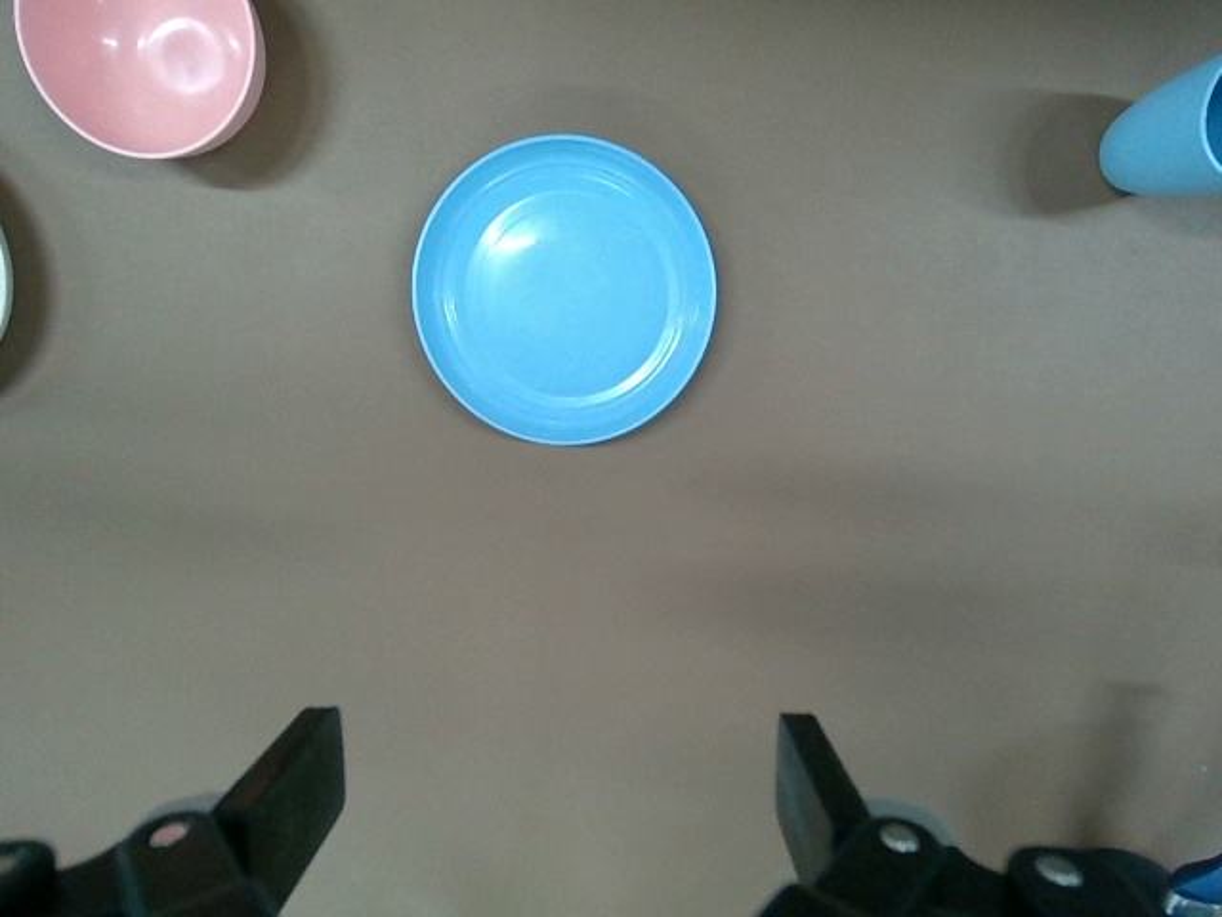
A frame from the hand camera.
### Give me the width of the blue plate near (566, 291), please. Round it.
20 cm

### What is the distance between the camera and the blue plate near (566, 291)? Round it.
50 cm

